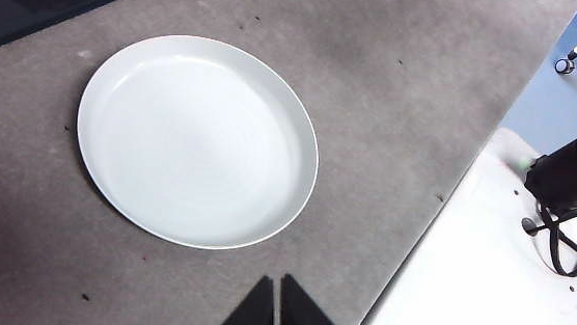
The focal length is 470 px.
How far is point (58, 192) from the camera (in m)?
0.319
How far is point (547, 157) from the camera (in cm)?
51.9
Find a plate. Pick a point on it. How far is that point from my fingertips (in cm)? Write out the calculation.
Where the fingertips would meet: pixel (281, 289), depth ≈ 12.3 cm
Plate: pixel (197, 139), depth ≈ 37.5 cm
Forward = object depth − fingertip depth = 37.5 − 12.3 = 25.2 cm
Right of the fingertips ≈ -6.5 cm
Down from the fingertips ≈ -5.9 cm
Distance = √(forward² + right² + down²) = √(25.2² + (-6.5)² + (-5.9)²) = 26.7 cm
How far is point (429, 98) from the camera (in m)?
0.514
